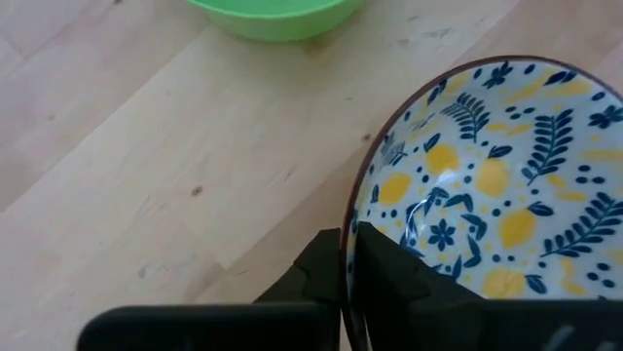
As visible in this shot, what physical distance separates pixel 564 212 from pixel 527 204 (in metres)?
0.01

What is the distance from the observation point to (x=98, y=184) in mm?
146

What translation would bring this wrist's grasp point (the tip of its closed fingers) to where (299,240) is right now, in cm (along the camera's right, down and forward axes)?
(-1.7, 0.9, 3.4)

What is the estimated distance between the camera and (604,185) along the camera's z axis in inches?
4.71

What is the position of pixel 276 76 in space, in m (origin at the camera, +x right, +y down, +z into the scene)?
(-0.017, -0.046, 0.141)

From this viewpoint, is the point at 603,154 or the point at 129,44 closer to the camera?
the point at 603,154

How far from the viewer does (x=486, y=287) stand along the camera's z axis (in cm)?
12.8

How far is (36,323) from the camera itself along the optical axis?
0.15 meters

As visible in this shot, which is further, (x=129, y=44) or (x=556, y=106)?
(x=129, y=44)

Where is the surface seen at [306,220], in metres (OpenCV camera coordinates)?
(-0.004, 0.019, 0.144)

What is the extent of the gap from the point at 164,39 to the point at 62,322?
5.57 inches

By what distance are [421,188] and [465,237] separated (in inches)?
1.11

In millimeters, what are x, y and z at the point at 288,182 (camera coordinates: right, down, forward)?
(-12, 2, 143)

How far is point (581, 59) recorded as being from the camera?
137mm

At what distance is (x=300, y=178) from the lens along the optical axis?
0.14 meters

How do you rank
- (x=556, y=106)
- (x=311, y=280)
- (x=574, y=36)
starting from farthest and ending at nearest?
(x=574, y=36) > (x=556, y=106) > (x=311, y=280)

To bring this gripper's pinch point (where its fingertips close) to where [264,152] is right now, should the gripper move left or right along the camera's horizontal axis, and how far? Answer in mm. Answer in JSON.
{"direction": "left", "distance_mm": 33}

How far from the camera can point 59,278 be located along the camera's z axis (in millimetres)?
148

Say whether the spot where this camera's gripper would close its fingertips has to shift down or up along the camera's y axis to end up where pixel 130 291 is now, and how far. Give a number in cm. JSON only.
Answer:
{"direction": "down", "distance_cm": 3.4}

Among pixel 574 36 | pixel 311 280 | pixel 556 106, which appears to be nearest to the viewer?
pixel 311 280

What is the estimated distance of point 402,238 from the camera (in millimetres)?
127

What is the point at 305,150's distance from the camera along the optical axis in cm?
14.2

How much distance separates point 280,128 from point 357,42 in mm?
51

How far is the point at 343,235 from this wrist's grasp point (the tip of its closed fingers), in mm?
18

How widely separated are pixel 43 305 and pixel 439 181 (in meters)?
0.19

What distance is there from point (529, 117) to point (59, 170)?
0.671 ft
